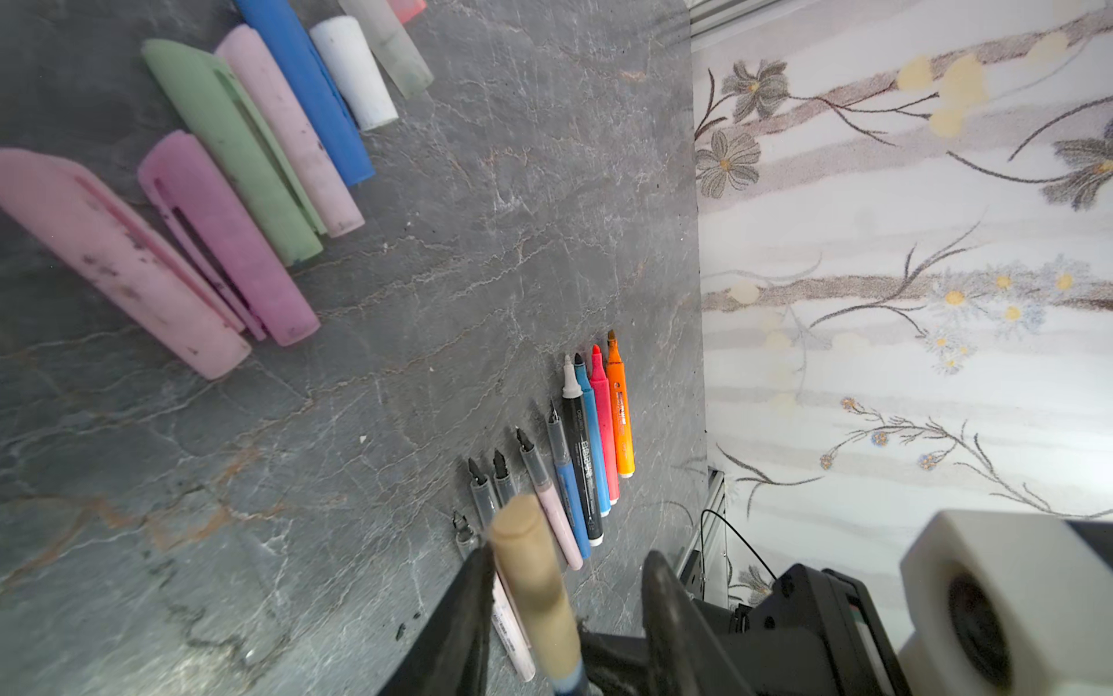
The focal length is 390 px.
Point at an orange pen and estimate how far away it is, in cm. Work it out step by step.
Pixel: (616, 373)
Opposite edges: (611, 331), (627, 477)
Span in the image = √((627 - 611)² + (477 - 331)²) = 147 px
Physical span ≈ 11.9 cm
Distance = focal length · physical span / span in the image = 390 · 11.9 / 147 = 31.6 cm
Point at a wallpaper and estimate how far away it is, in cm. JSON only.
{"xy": [906, 131], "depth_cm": 52.7}
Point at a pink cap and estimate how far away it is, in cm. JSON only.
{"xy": [183, 182], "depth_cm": 10.3}
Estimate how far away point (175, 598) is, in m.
0.107
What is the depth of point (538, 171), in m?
0.250
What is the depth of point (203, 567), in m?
0.112
